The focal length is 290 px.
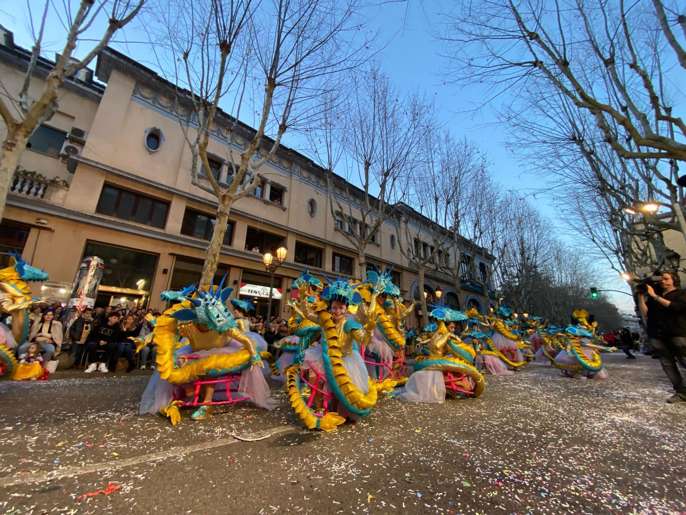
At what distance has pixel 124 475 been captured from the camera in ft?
6.63

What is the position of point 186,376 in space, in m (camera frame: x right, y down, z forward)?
(-1.79, 1.36, 3.29)

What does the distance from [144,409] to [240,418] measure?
114 centimetres

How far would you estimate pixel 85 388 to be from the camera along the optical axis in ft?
15.6

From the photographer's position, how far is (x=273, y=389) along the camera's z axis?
215 inches

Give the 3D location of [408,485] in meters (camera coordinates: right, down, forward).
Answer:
(0.46, 1.58, 1.99)

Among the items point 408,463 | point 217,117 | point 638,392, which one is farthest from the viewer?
point 217,117

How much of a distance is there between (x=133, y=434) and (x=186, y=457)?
3.03 ft

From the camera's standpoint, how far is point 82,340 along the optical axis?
22.7 feet

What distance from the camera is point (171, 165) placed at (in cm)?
1283

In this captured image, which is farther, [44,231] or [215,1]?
[44,231]

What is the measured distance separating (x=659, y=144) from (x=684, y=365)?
3.44m

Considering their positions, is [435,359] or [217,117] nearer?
[435,359]

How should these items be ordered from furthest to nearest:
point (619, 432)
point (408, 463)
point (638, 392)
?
point (638, 392), point (619, 432), point (408, 463)

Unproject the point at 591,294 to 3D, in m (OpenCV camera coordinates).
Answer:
(13.89, 2.04, 16.02)

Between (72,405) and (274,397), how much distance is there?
8.51 ft

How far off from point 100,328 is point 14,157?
4000 mm

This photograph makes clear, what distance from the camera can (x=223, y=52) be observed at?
21.6 ft

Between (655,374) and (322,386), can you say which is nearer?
(322,386)

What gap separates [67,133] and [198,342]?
1349 centimetres

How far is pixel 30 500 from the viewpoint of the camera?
1716 mm

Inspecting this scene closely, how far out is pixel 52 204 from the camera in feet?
31.4

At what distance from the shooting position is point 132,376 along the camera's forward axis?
642 cm
